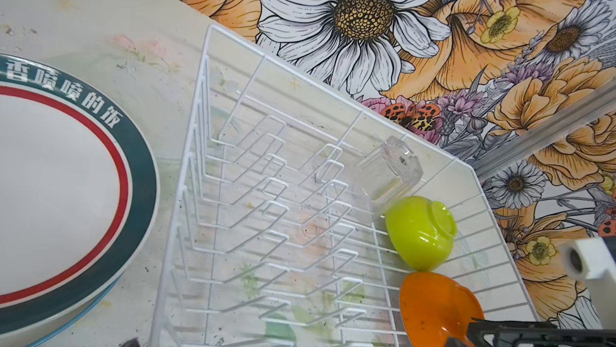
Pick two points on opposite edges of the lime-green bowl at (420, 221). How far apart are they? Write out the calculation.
Real span ≈ 9.5 cm
Opposite edges: (396, 250), (448, 211)
Span in pixels = √((448 − 396)² + (250 − 211)²) = 65 px
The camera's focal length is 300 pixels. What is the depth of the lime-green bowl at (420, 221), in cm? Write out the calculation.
Depth = focal length × real span ÷ span in pixels = 300 × 9.5 ÷ 65 = 43.8 cm
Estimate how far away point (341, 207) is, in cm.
45.2
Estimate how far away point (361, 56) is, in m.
0.585
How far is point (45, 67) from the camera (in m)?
0.250
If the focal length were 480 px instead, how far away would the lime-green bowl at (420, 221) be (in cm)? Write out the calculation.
Depth = focal length × real span ÷ span in pixels = 480 × 9.5 ÷ 65 = 70.2 cm
